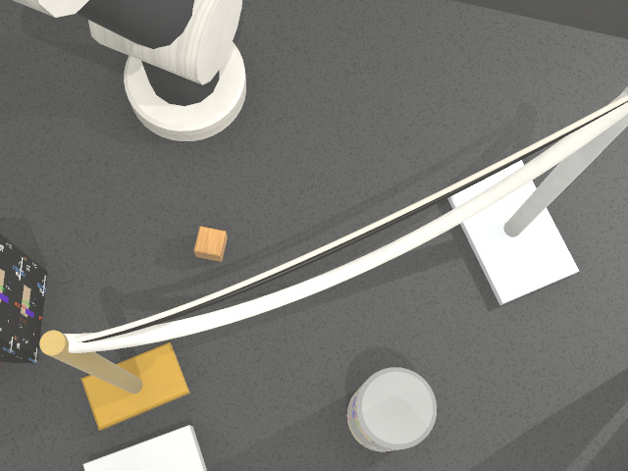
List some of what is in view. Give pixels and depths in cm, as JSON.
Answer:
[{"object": "cube", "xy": [210, 243], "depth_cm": 79.4}]

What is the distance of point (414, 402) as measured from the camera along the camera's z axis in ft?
2.176

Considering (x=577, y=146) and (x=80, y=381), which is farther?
(x=80, y=381)

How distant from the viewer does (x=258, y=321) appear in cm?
80.1

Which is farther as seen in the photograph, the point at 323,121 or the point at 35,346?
the point at 323,121

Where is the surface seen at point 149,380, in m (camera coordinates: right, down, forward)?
(-0.155, 0.136, 0.767)

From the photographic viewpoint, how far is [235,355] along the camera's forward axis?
0.791 meters

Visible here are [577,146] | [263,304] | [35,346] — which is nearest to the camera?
[577,146]

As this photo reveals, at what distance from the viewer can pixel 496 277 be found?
2.639 feet

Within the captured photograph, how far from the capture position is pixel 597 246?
0.831m

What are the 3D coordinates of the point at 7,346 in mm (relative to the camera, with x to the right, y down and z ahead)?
(-264, 96, 700)

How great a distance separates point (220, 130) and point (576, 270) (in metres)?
0.388

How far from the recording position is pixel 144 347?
790mm

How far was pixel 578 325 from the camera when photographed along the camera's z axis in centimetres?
80.9

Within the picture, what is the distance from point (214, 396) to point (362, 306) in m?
0.169

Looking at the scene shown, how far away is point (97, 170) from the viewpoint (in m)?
0.839

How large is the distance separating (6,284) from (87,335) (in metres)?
0.207

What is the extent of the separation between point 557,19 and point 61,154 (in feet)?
2.207
